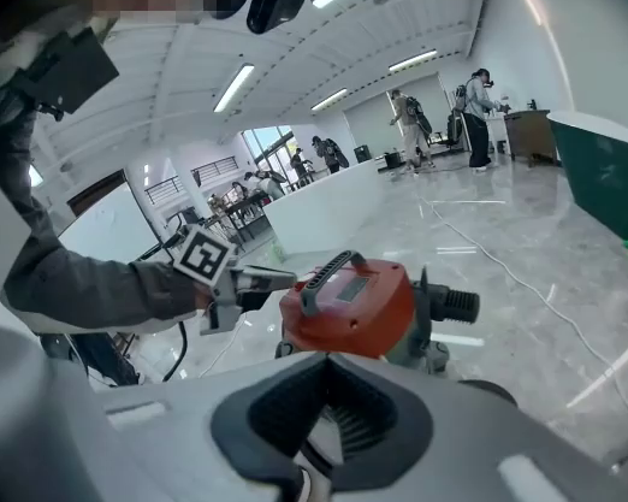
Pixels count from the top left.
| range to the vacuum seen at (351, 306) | 0.23 metres |
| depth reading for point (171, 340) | 1.42 metres |
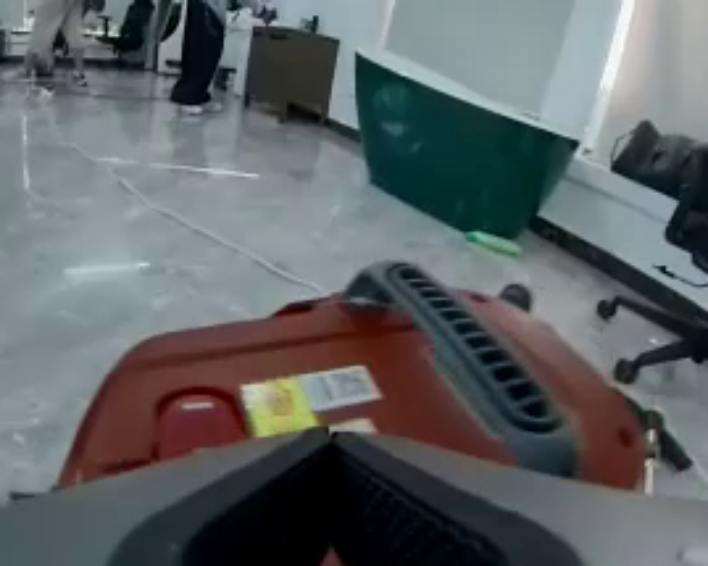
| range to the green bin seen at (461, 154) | 1.56 metres |
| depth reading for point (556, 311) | 1.25 metres |
